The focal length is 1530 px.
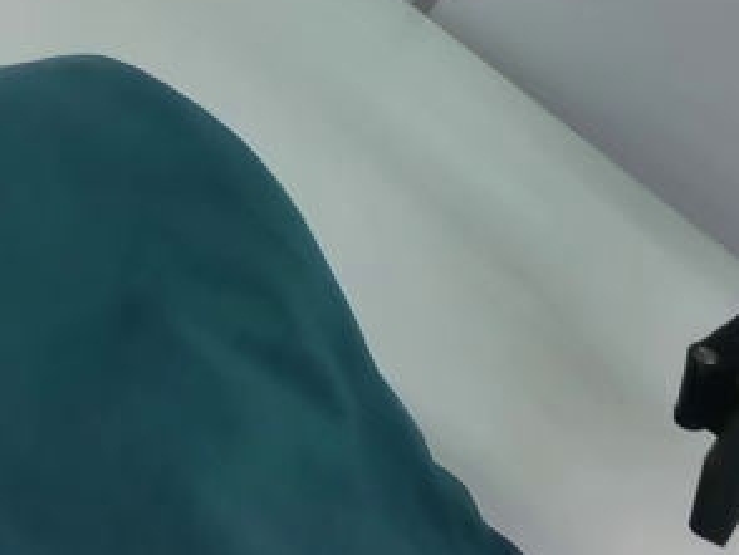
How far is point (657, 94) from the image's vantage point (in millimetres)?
797

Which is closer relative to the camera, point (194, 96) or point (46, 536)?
point (46, 536)

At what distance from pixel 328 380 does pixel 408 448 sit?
0.099 ft

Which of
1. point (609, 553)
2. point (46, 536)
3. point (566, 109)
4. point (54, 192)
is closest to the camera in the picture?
point (46, 536)

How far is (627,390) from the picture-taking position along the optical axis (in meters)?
0.595

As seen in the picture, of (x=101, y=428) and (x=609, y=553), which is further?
(x=609, y=553)

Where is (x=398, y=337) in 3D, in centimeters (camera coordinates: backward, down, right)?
(-51.9, 2.0, 1.0)

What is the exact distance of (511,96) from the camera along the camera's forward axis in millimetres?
800

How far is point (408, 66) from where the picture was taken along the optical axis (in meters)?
0.740

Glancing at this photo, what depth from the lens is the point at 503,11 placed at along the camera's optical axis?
0.816 meters

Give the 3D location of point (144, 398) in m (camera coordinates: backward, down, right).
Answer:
(-0.298, 0.024, -0.044)

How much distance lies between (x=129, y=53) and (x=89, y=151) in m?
0.249

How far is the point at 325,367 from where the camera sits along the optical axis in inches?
12.80

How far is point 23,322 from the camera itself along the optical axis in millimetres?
297

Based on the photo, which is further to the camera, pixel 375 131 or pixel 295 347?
pixel 375 131

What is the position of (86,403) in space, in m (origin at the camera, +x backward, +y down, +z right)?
(-0.292, 0.024, -0.054)

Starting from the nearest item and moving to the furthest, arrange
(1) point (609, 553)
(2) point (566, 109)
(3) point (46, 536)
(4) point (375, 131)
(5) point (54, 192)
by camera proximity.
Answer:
(3) point (46, 536)
(5) point (54, 192)
(1) point (609, 553)
(4) point (375, 131)
(2) point (566, 109)

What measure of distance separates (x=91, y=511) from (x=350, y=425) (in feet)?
0.232

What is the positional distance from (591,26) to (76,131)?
1.688ft

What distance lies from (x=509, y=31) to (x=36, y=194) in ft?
1.753

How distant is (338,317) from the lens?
0.337m

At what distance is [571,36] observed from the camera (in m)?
0.805

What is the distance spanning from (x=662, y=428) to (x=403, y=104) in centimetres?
19.6
